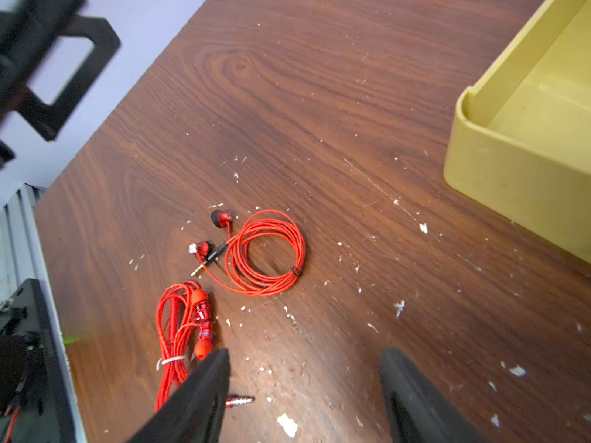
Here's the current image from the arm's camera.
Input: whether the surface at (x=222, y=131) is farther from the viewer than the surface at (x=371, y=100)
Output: yes
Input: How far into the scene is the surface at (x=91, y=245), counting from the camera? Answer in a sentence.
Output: The camera is separated from the surface at (x=91, y=245) by 11.5 inches.
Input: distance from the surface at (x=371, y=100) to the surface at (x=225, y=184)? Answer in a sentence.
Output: The surface at (x=371, y=100) and the surface at (x=225, y=184) are 6.0 inches apart.
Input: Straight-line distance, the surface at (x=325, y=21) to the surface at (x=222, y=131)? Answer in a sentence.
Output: The vector from the surface at (x=325, y=21) to the surface at (x=222, y=131) has a length of 6.6 inches.
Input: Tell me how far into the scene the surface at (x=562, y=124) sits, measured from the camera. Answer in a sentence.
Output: The z-distance from the camera to the surface at (x=562, y=124) is 5.9 inches.
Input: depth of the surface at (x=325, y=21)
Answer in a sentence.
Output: The depth at the surface at (x=325, y=21) is 11.3 inches.
